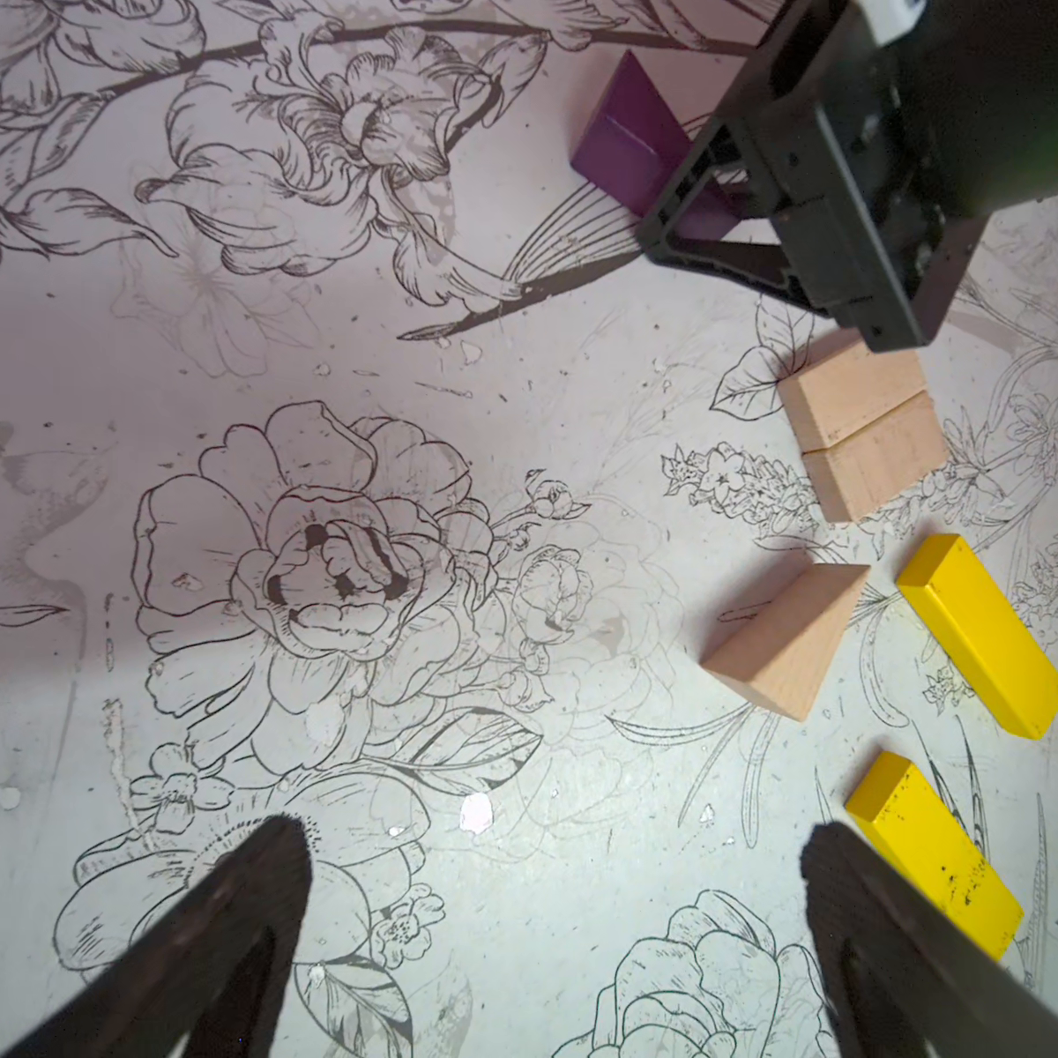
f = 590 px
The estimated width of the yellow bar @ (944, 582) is 34mm.
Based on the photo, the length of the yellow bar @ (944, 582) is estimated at 96mm.
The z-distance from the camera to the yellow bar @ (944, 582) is 246mm.
